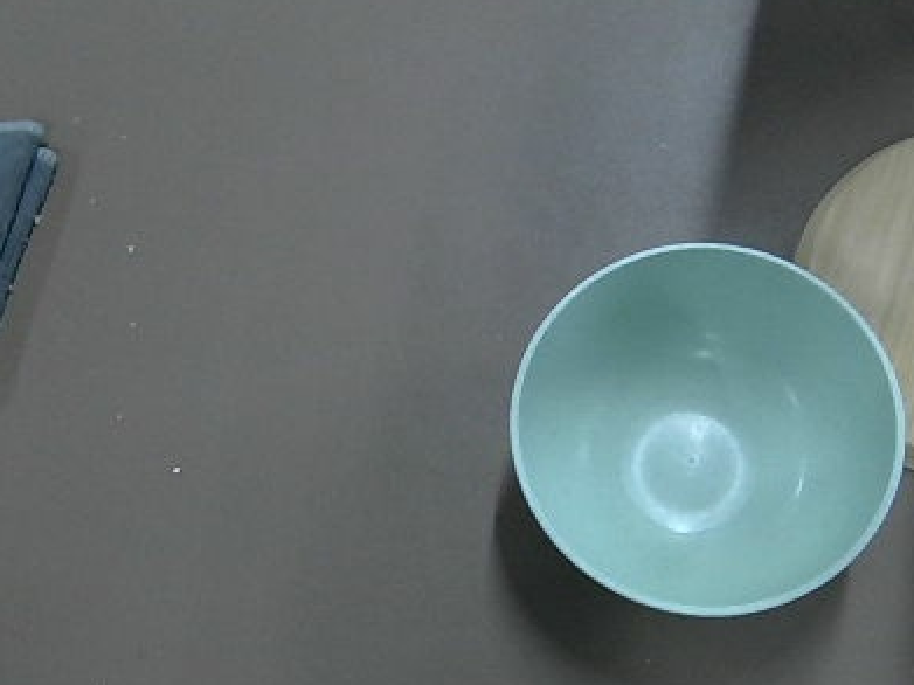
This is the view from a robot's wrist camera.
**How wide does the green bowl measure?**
13.4 cm

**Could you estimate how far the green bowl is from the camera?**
42.1 cm

